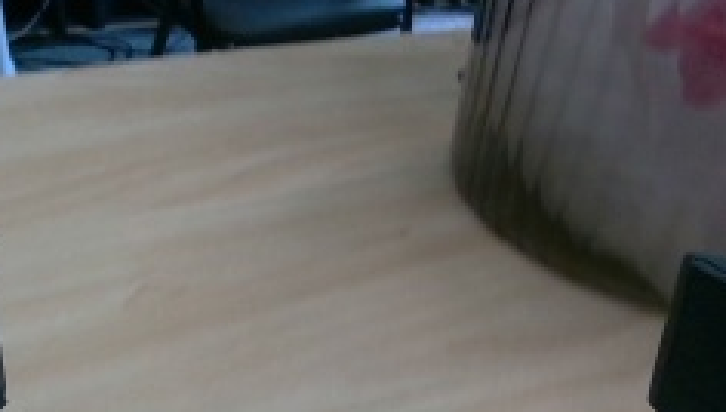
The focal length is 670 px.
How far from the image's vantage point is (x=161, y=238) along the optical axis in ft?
0.773

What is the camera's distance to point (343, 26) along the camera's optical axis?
1.045 metres

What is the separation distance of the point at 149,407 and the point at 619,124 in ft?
0.554

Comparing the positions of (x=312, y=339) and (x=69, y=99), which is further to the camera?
(x=69, y=99)

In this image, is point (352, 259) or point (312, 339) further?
point (352, 259)

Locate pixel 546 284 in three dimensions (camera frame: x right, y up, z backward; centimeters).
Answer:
(6.4, -2.9, -24.9)

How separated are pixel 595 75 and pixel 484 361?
97 millimetres

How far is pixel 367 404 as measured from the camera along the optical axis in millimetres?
188

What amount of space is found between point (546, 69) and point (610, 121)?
0.090ft

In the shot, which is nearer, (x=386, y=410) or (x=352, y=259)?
(x=386, y=410)

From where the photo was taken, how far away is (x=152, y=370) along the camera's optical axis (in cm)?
18.4

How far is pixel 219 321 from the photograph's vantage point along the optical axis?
0.206 m

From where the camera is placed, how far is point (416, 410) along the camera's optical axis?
0.190 metres

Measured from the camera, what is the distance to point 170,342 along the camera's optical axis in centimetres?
19.5

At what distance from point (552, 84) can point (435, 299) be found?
82 millimetres

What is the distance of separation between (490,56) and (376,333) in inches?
4.52

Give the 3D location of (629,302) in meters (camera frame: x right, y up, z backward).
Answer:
(0.092, -0.035, -0.248)

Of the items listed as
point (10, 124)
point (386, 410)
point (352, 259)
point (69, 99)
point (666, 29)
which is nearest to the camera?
point (386, 410)

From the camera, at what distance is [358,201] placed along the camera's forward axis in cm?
27.6

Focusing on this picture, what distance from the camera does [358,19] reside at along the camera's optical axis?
1060 mm

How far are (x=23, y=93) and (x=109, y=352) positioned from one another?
0.188m

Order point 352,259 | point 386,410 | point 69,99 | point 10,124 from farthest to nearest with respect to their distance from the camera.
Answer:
point 69,99 > point 10,124 > point 352,259 > point 386,410

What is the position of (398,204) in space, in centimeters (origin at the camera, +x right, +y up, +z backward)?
(1.3, 0.0, -27.9)
